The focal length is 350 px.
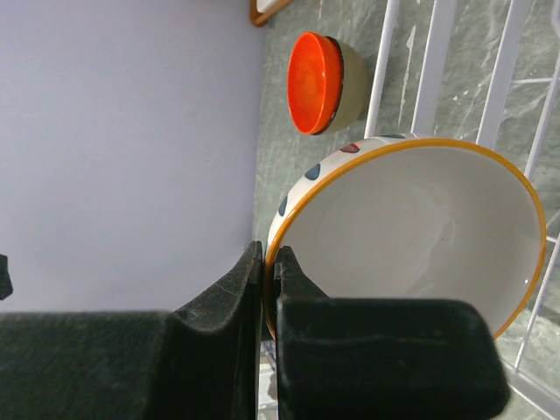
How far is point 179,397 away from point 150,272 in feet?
2.968

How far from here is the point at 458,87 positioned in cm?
29.5

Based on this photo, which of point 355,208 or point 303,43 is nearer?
point 355,208

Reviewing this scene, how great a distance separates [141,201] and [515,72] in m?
0.755

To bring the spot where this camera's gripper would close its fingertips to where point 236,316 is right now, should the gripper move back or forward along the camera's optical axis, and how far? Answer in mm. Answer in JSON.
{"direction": "back", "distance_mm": 109}

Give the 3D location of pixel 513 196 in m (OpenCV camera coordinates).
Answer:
(0.094, -0.005, 0.141)

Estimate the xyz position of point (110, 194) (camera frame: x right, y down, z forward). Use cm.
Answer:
(-39.7, -2.9, 77.3)

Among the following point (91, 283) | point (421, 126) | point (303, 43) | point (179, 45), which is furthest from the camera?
point (91, 283)

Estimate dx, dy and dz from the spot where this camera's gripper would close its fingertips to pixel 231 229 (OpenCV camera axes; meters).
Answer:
(-0.141, 0.041, 0.753)

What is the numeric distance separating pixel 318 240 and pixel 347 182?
0.098 feet

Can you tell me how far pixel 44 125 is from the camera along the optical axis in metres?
0.692

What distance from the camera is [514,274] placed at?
157 mm

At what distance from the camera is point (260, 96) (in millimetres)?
830

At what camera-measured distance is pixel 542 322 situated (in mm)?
233

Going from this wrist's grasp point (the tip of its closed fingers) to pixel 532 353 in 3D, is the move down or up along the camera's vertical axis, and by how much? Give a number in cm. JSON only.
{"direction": "down", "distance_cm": 8.6}

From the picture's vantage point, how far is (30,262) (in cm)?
75.2

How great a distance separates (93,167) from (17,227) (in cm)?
20.0

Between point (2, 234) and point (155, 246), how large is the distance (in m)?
0.307

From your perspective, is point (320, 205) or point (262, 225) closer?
point (320, 205)

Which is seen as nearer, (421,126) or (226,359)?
(226,359)

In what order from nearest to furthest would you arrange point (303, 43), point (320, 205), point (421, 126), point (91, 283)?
point (320, 205) < point (421, 126) < point (303, 43) < point (91, 283)

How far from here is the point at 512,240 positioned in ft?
0.500

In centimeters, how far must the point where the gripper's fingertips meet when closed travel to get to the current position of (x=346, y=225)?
3.3

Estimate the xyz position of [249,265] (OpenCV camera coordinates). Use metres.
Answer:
(-0.012, 0.018, 0.109)

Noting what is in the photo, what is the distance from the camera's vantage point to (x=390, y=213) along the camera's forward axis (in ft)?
0.523

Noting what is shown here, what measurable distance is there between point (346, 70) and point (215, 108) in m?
0.508

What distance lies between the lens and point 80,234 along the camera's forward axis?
2.535 feet
